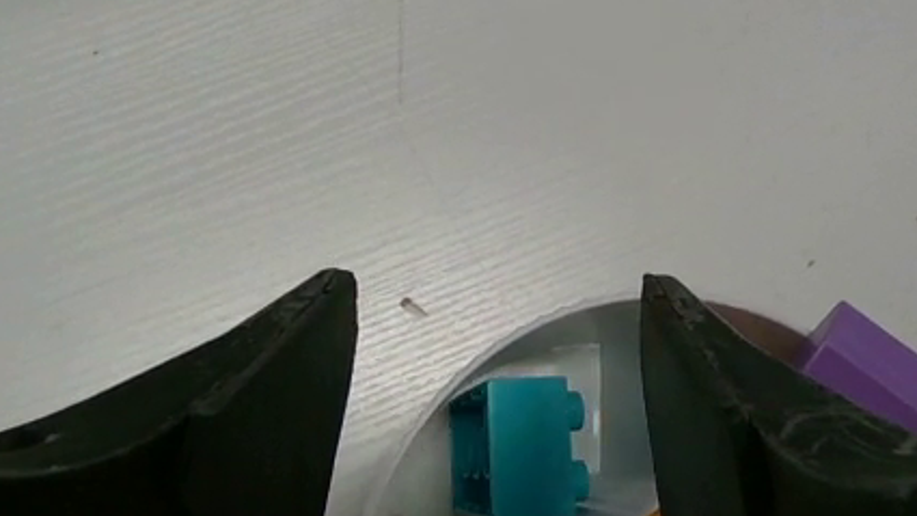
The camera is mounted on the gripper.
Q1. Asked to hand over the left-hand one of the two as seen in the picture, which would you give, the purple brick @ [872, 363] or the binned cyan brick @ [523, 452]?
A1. the binned cyan brick

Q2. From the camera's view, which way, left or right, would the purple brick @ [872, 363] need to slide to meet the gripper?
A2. left

